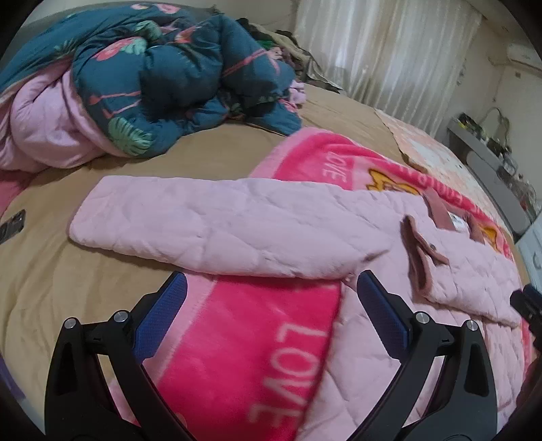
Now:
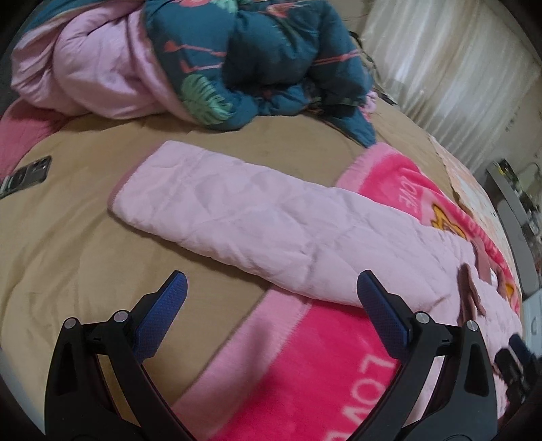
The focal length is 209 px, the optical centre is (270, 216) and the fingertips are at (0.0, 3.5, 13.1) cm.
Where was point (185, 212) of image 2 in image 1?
[114, 225]
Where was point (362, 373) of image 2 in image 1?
[281, 342]
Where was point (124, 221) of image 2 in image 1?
[78, 243]
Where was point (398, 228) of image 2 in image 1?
[307, 198]
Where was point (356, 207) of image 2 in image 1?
[259, 190]
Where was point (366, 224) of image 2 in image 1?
[267, 202]
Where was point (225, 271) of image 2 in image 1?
[149, 266]
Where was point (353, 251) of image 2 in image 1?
[244, 226]
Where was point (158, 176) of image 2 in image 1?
[98, 205]
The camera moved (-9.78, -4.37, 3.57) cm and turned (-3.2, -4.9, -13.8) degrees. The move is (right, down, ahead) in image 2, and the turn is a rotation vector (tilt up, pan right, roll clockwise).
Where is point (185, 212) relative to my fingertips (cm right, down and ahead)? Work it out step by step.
In image 1: (114, 225)
Lens distortion: too large to triangulate
Estimated depth ~ 20.5 cm
Right of the camera ~ -8.8 cm
Down from the camera ~ -0.4 cm
From the fingertips = (right, down, depth) - fingertips = (-8.8, -0.4, 20.5) - (0.0, 3.5, 13.1) = (-8.8, -3.9, 7.4) cm
Would the fingertips close on that exact spot? no
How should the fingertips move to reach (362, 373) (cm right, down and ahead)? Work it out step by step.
In image 1: (281, 342)
Lens distortion: too large to triangulate
Estimated depth ~ 15.6 cm
Right of the camera ~ 9.6 cm
Down from the camera ~ 16.5 cm
From the fingertips = (right, down, depth) - fingertips = (9.6, 16.5, 15.6) - (0.0, 3.5, 13.1) = (9.6, 13.0, 2.5) cm
Would the fingertips close on that exact spot? no
